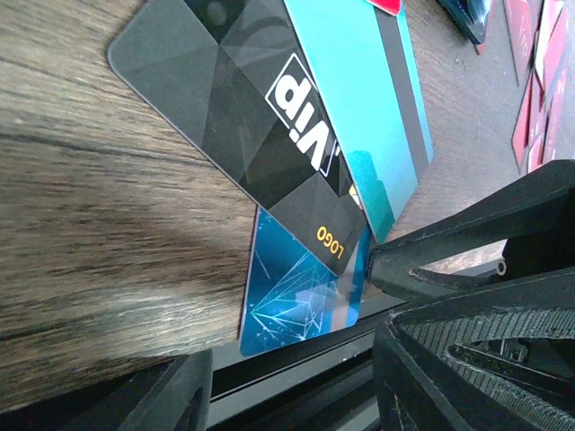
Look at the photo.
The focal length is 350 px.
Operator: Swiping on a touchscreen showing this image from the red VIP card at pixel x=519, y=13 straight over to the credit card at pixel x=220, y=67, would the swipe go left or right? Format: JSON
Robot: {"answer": "left"}
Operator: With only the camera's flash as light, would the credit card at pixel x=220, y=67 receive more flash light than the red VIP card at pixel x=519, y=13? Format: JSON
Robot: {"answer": "yes"}
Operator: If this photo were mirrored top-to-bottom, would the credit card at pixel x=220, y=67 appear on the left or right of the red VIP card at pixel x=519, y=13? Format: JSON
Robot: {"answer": "left"}
